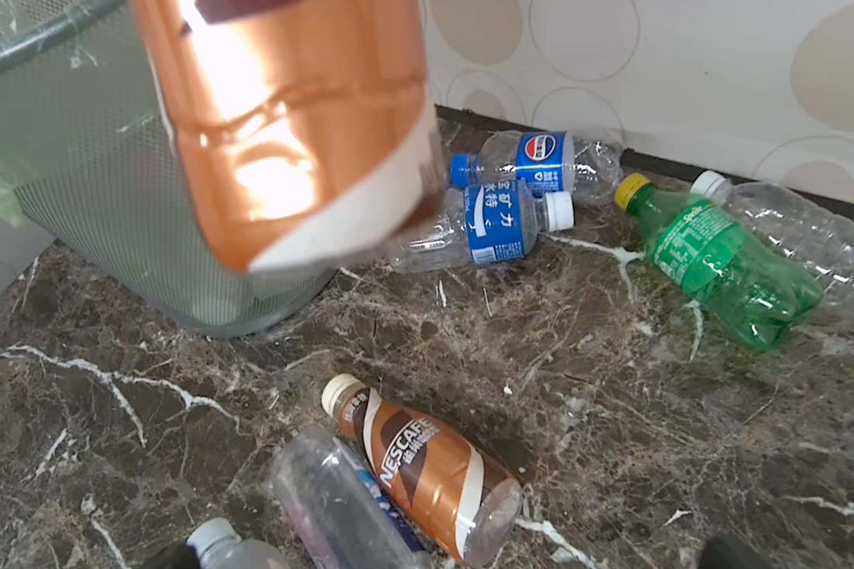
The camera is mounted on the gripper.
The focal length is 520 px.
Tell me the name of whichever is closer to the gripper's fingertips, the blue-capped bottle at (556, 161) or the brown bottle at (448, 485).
The brown bottle

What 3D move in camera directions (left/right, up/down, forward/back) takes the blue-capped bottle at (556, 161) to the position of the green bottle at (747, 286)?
Right 4.3 inches, down 3.8 inches and back 3.6 inches

